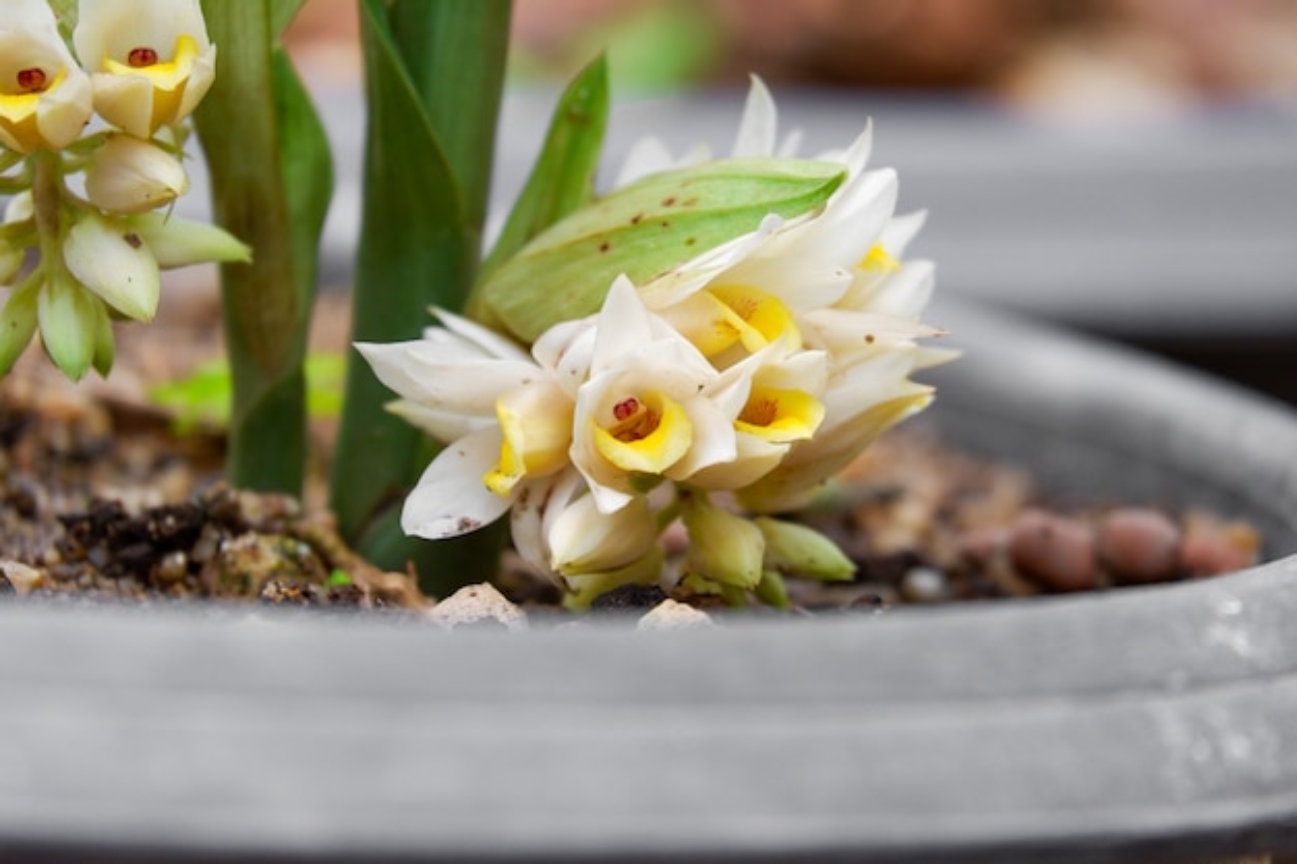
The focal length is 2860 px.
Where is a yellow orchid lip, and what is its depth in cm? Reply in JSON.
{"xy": [736, 322], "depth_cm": 34.9}
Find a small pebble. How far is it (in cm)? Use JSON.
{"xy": [477, 610], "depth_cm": 33.7}
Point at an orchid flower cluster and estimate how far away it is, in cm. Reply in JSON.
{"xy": [678, 380], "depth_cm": 34.2}
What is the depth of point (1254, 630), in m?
0.319
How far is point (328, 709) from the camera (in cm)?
27.3
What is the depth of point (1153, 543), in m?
0.458
